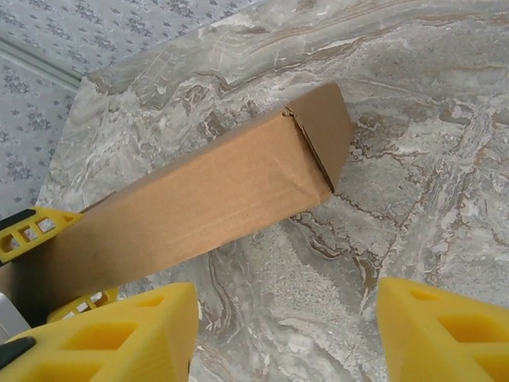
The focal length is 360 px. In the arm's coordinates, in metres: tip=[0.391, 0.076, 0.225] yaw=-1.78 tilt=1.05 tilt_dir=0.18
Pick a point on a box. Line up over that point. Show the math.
Box: at (270, 169)
Spot straight below the gripper: (455, 328)
Error right in the picture ≈ -0.048 m
Error up in the picture ≈ 0.075 m
Picture right, in the arm's axes = (cos(yaw), sin(yaw)) = (cos(-1.78), sin(-1.78)) = (-0.208, -0.978)
Picture up, in the arm's axes = (-sin(yaw), cos(yaw)) = (0.978, -0.208)
Move = error right × picture right + error up × picture up = -0.048 × (-0.208, -0.978) + 0.075 × (0.978, -0.208) = (0.083, 0.031) m
Goal = tip + move = (0.391, 0.076) + (0.083, 0.031) = (0.474, 0.107) m
Length of the move = √(0.083² + 0.031²) = 0.089 m
Lined up before moving (within 0.02 m)? 0.089 ≥ 0.02, so no
